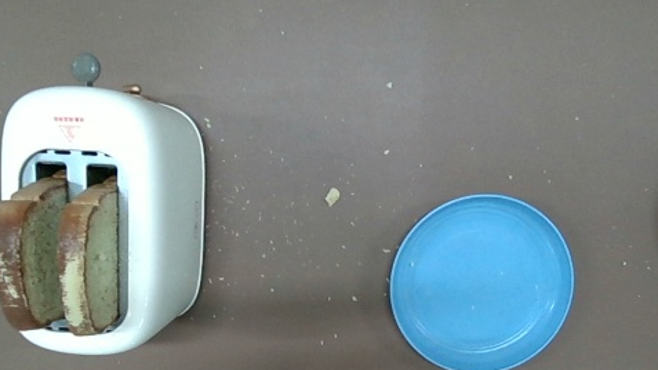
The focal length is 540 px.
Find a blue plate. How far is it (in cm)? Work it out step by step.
Pixel: (482, 283)
Edges: (389, 285), (574, 285)
Span in the image = 574 - 389 = 185 px
Actual span: about 19.9 cm
Distance from the camera = focal length * actual span / span in the image = 540 * 19.9 / 185 = 58.1 cm
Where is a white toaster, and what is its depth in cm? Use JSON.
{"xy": [164, 188], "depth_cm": 44.8}
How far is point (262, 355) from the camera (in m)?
0.61
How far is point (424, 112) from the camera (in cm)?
56.7
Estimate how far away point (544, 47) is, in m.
0.55
